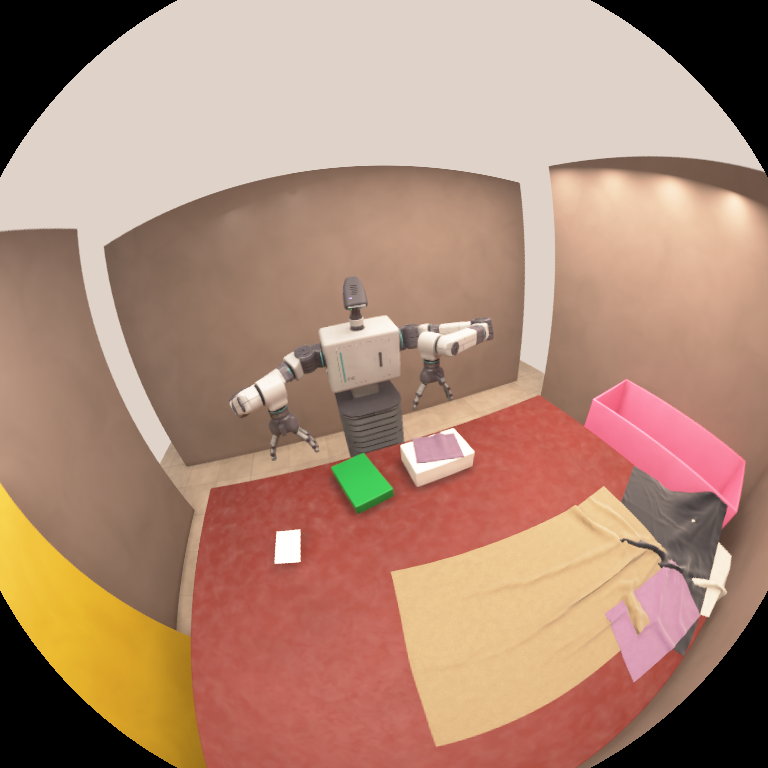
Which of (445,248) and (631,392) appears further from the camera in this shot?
(445,248)

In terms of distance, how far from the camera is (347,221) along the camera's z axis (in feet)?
5.737

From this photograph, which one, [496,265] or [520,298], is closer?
[496,265]

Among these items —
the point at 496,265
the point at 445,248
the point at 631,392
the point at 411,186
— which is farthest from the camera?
the point at 496,265

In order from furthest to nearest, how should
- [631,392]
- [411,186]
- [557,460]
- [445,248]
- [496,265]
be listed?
[496,265] → [445,248] → [411,186] → [631,392] → [557,460]

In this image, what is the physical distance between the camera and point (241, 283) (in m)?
1.708

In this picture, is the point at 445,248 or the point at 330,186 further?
the point at 445,248

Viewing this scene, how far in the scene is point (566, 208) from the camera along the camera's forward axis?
1361 mm

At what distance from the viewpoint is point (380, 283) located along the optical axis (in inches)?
80.64

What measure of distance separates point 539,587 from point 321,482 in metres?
0.920

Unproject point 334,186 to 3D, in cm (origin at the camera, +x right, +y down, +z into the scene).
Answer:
(-37.8, -150.8, 158.9)

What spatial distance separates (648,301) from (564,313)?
79.7 cm

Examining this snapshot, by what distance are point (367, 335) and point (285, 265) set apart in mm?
1164

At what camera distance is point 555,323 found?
1.909 m

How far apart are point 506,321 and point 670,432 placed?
2.003m

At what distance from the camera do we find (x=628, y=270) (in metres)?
1.084

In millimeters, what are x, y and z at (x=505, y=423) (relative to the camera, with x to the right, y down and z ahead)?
(623, 203, 1241)

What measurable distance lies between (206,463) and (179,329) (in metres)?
1.404

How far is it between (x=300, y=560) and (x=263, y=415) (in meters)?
1.745

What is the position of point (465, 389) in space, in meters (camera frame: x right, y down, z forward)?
(0.899, 0.061, 2.806)

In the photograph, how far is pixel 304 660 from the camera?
407mm

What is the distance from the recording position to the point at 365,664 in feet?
1.328

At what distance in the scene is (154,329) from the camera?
1.576 meters
